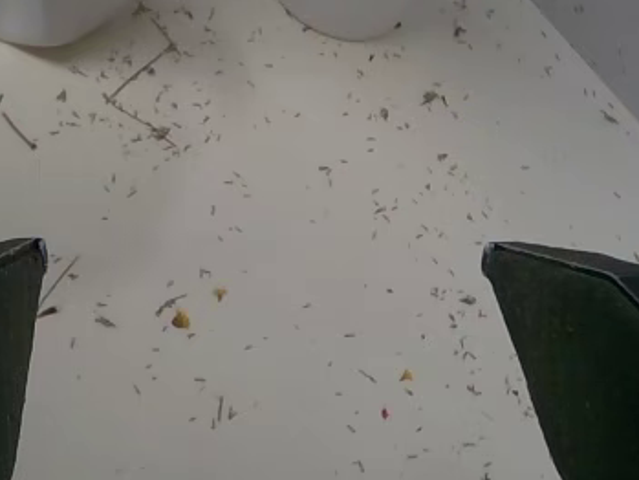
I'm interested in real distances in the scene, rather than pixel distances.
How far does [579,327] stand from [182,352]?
0.20 metres

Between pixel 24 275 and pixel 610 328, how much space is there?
7.1 cm

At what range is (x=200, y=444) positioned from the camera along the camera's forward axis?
259 millimetres

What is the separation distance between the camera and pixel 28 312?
0.10 meters

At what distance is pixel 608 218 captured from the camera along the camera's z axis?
0.38m

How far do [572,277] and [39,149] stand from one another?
0.24m

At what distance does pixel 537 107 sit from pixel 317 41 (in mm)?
123

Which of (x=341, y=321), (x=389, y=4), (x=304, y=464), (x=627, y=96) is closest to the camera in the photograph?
(x=304, y=464)

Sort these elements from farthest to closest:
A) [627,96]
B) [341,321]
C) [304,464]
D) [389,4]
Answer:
[627,96] > [389,4] > [341,321] > [304,464]

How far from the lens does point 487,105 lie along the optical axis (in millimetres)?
381

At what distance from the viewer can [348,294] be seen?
307mm

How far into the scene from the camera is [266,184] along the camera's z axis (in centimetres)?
31.2

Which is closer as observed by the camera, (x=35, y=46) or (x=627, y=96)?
(x=35, y=46)

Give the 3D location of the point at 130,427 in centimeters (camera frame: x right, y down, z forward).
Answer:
(-6.6, 6.6, 25.1)

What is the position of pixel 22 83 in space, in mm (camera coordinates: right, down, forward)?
(-124, -66, 285)

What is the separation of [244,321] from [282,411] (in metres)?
0.04

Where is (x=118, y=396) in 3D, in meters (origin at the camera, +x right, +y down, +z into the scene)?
(-0.072, 0.056, 0.254)

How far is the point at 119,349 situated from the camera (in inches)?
10.24

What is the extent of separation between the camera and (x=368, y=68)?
1.185 feet

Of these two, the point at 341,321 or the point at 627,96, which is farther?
the point at 627,96

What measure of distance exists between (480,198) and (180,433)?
18.1 cm

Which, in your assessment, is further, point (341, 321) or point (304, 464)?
point (341, 321)

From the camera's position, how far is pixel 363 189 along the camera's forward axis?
0.33 m
